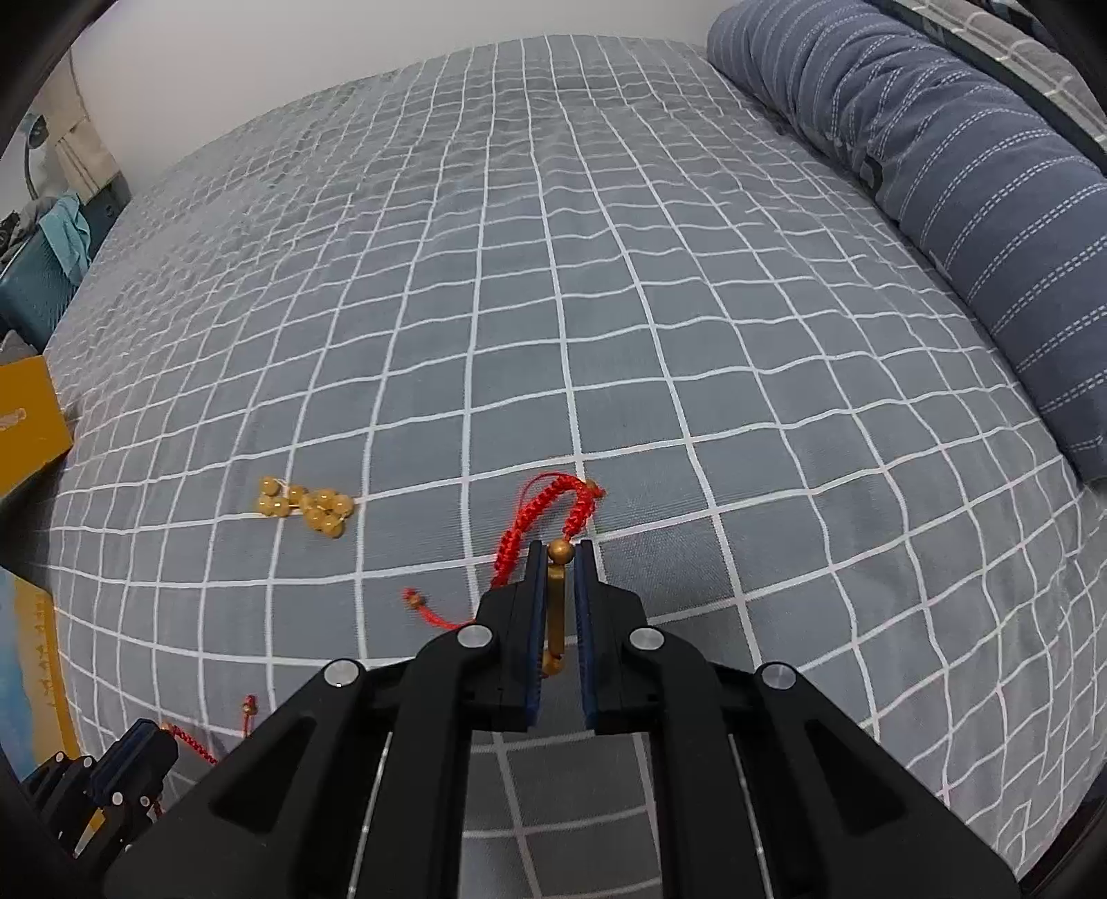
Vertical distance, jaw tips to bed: 0.028 m.
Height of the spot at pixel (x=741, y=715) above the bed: 0.084 m.
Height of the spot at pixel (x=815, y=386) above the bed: 0.000 m.
